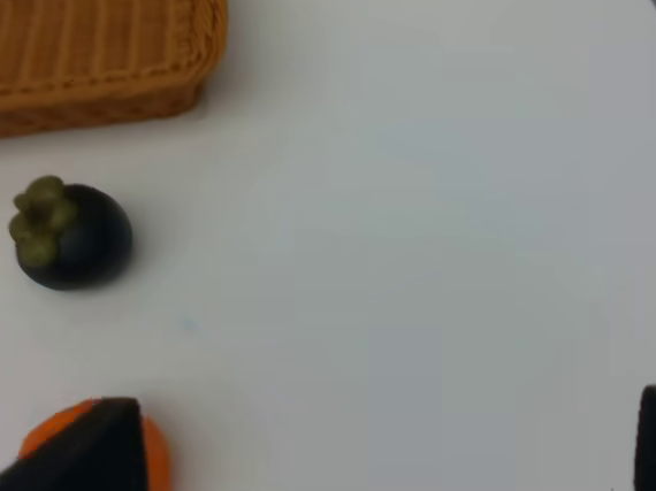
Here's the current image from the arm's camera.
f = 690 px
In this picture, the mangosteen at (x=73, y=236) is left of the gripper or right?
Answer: left
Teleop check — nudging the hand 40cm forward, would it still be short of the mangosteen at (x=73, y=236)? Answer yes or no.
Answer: No
